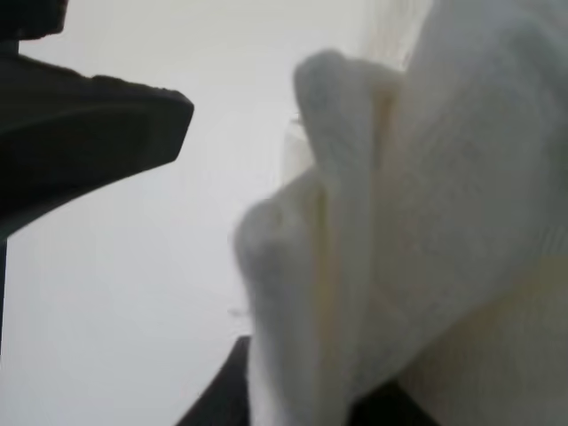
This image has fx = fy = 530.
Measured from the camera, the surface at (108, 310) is forty-four centimetres away.
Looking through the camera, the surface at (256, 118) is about thirty-two centimetres away.
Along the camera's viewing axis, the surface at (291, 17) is thirty centimetres out.
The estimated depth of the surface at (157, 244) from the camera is thirty-nine centimetres.
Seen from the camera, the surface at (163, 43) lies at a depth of thirty-eight centimetres.
